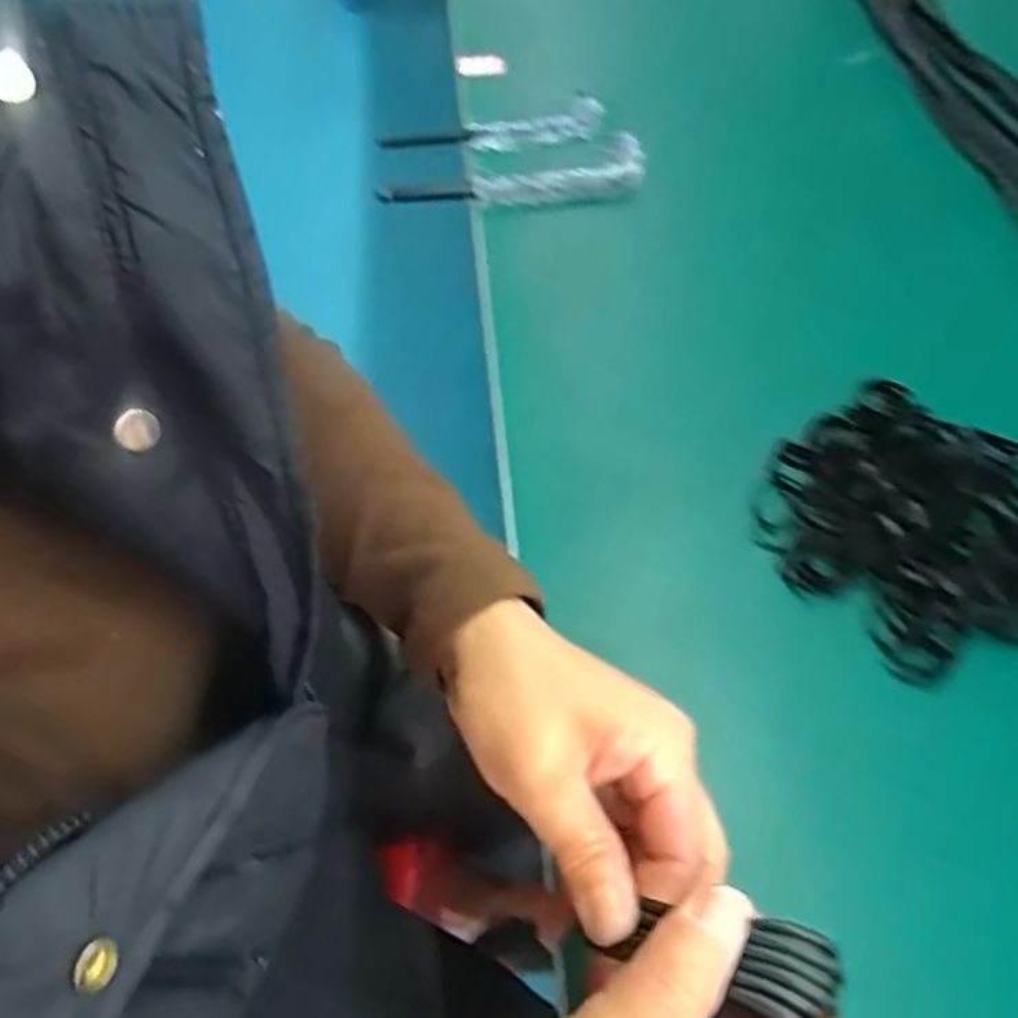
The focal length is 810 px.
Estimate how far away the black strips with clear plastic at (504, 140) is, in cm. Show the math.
Edges: (375, 192), (646, 165)
Real size: about 18.9 cm
Apparent size = sqrt((646 - 375)^2 + (192 - 165)^2) = 272 px
Distance from the camera = focal length * real size / apparent size = 810 * 18.9 / 272 = 56.3 cm
